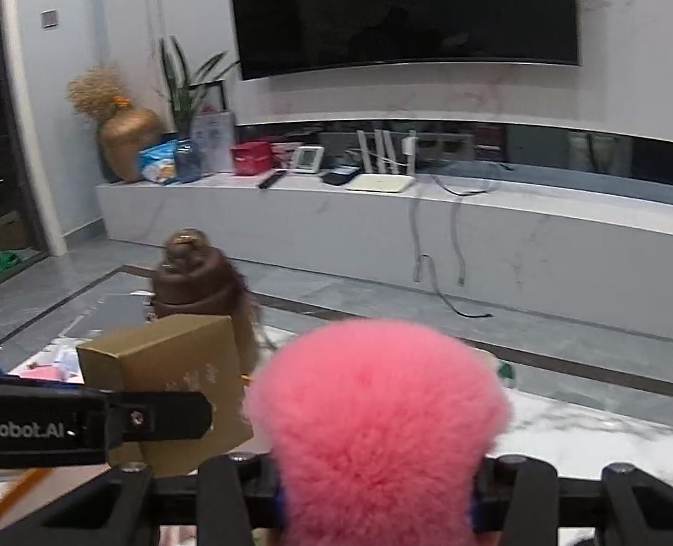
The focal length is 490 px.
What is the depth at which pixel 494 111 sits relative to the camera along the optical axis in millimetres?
1436

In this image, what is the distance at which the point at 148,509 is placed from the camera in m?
0.077

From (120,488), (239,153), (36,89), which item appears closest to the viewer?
(120,488)

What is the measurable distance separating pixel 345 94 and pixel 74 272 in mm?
1527

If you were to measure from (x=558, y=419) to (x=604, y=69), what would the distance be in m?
1.174

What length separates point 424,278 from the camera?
4.963 feet

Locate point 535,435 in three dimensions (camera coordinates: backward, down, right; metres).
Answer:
(-0.420, 0.149, 0.183)

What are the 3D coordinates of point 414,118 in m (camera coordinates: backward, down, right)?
(-1.595, -0.517, 0.251)

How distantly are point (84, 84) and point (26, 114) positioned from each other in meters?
0.372

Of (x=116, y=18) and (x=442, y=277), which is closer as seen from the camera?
(x=442, y=277)

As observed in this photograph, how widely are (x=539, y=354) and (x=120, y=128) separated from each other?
201.4 centimetres

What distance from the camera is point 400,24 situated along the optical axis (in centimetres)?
137.0

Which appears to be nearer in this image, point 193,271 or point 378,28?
point 193,271

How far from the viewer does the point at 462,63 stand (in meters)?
1.415

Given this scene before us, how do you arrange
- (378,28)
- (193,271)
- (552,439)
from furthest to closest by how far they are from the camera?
(378,28)
(193,271)
(552,439)

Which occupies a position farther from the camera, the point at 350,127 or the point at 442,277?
the point at 350,127

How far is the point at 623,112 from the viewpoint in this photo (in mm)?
1205

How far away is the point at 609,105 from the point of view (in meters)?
1.220

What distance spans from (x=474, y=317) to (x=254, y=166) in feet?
3.498

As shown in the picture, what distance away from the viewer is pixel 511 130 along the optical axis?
1451 mm

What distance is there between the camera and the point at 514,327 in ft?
4.311

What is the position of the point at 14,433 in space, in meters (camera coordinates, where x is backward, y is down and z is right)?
(-0.105, 0.039, -0.084)

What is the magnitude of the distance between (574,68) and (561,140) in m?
0.237
